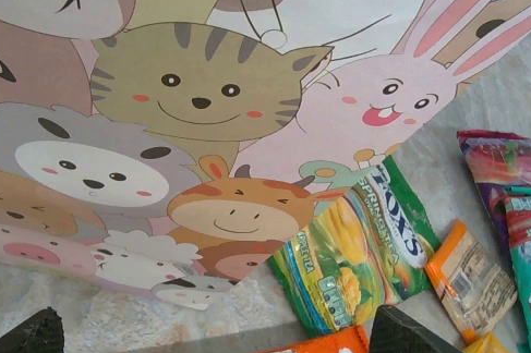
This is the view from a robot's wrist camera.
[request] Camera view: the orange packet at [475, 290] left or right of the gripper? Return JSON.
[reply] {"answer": "right"}
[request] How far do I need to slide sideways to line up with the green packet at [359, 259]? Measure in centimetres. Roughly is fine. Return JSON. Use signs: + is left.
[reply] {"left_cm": -10}
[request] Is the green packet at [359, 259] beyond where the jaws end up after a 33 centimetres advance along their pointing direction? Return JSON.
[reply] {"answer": false}
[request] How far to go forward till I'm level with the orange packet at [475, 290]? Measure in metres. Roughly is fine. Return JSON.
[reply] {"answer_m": 0.19}
